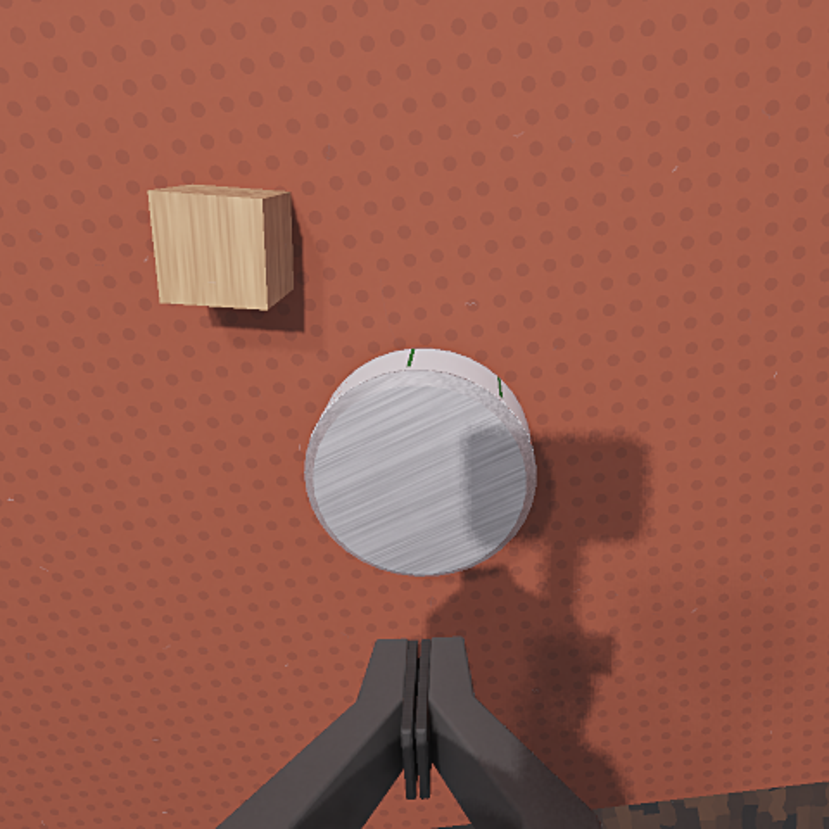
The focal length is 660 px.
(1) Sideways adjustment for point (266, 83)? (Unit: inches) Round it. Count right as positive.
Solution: -2
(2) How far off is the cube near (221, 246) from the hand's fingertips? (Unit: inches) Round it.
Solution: 6
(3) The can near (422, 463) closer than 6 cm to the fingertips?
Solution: nope
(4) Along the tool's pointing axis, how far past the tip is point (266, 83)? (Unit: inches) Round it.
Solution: 5
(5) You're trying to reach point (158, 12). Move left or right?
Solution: left
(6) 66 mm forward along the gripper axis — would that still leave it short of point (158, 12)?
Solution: yep
